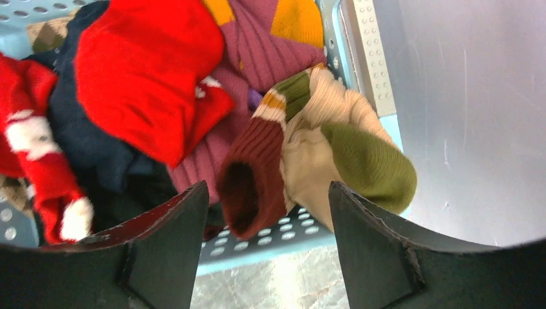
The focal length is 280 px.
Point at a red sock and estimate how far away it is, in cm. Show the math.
Position in the image: (150, 47)
Opposite edges: (75, 71), (197, 84)
Apparent size = sqrt((197 - 75)^2 + (84 - 71)^2) = 123 px
Physical size ≈ 6.9 cm
Depth = focal length * physical size / apparent size = 280 * 6.9 / 123 = 15.7 cm
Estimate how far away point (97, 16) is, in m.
0.197
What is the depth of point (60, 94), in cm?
17.2
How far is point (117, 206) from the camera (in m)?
0.179
